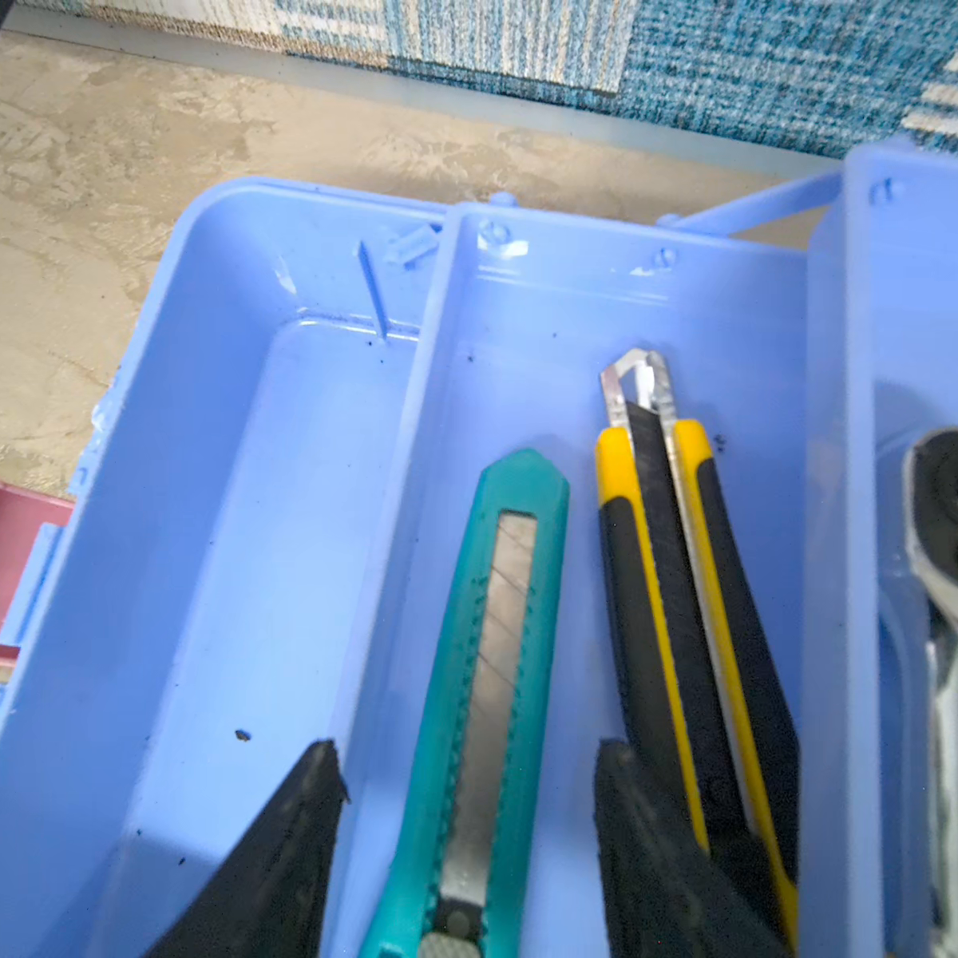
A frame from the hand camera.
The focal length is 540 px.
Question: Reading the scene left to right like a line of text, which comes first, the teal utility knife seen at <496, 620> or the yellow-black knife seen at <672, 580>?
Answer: The teal utility knife.

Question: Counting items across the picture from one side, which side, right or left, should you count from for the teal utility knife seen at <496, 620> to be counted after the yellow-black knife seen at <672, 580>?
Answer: Right.

